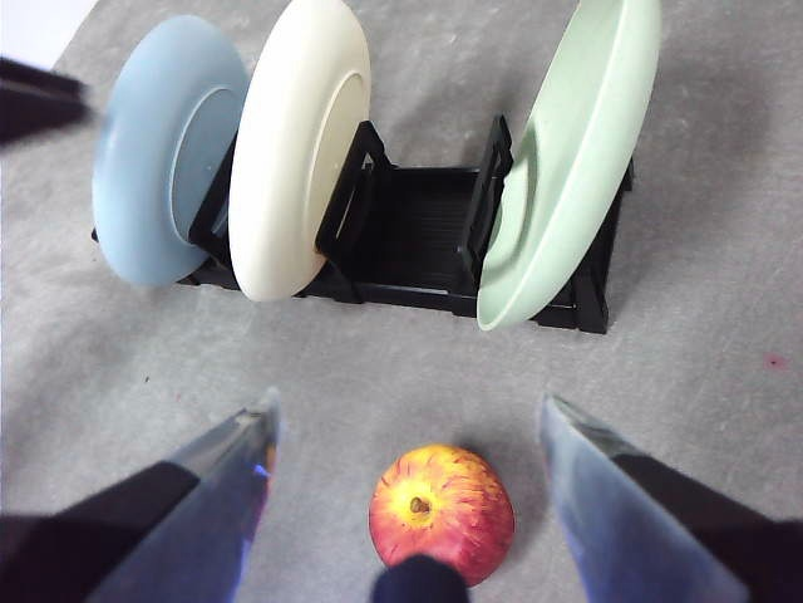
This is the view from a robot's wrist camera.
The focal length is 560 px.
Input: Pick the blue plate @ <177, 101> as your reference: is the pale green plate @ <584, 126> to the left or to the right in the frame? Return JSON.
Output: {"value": "right"}
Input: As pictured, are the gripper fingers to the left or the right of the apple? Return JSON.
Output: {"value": "left"}
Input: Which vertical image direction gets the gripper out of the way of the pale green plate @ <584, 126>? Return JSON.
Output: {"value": "down"}
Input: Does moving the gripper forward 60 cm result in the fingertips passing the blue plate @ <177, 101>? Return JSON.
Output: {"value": true}
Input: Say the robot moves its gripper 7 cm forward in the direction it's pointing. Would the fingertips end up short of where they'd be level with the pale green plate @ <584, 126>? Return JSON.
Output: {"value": true}
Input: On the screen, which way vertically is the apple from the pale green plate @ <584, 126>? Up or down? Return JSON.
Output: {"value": "down"}
